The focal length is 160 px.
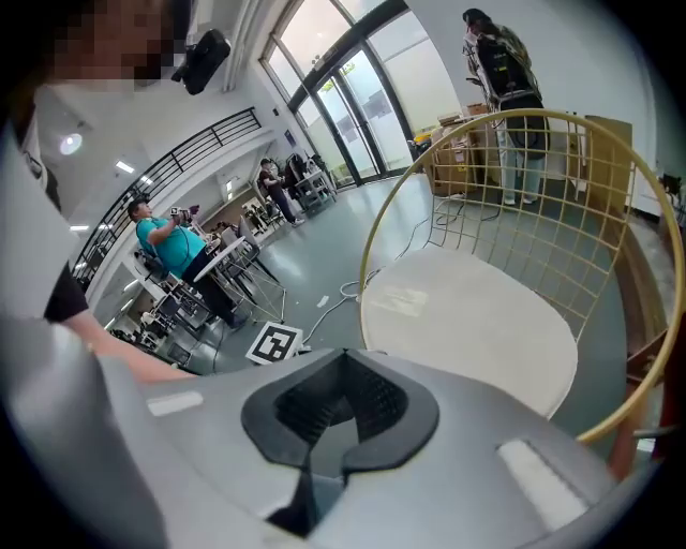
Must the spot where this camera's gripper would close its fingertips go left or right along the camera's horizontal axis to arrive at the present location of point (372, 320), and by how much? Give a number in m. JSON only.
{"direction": "right", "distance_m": 0.057}

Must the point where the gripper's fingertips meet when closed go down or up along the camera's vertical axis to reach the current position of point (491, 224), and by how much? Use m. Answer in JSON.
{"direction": "up", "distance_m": 0.423}

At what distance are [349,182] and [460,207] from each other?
3.071 meters

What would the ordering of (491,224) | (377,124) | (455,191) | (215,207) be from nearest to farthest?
(491,224) → (455,191) → (377,124) → (215,207)

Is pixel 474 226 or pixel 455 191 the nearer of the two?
pixel 474 226

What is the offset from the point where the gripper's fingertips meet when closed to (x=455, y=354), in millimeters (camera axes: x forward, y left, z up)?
(78, -157, -57)

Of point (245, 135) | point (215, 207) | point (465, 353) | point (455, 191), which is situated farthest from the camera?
point (215, 207)

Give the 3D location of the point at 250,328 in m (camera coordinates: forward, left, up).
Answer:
(1.366, 0.899, -0.512)

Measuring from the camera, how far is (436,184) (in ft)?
4.804

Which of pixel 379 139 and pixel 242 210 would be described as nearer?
pixel 379 139

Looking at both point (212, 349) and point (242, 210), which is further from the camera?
point (242, 210)

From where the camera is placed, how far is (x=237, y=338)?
1.375 metres

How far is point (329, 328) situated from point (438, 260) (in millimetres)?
766

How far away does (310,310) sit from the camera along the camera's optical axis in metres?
1.134

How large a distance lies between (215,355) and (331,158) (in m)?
4.330

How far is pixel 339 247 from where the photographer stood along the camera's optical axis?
165.7 centimetres

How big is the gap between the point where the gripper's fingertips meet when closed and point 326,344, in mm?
830

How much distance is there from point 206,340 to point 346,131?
4288 mm

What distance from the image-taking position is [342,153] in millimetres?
3061

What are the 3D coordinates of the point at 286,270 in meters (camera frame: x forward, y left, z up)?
(1.842, 0.690, 0.045)

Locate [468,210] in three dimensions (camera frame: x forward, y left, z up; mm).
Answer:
(1127, -1044, 541)

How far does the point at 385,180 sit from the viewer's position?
9.513 ft

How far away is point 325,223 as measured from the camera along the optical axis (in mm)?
2492

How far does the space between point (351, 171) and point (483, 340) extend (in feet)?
12.889

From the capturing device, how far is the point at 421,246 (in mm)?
1084

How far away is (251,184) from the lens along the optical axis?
5.056m

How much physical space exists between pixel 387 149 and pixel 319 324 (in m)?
3.114
